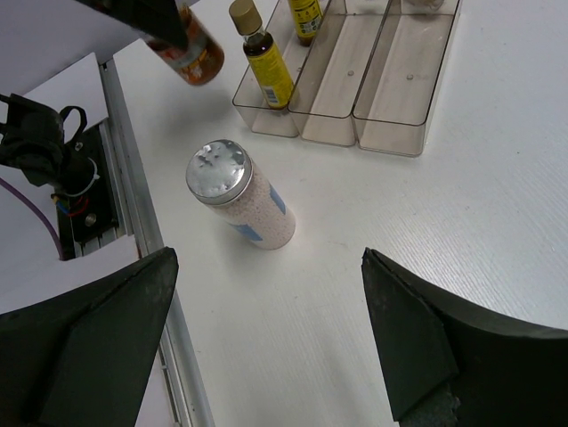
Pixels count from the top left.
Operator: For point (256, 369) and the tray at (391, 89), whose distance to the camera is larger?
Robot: the tray at (391, 89)
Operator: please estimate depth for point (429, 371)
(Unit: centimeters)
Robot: about 8.2 centimeters
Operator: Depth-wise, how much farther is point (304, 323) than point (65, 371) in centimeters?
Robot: about 29.9 centimeters
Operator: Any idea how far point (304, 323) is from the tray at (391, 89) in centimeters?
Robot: about 31.2 centimeters
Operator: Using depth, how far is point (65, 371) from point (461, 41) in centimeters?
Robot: about 53.2 centimeters
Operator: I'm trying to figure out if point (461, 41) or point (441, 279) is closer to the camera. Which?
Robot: point (441, 279)
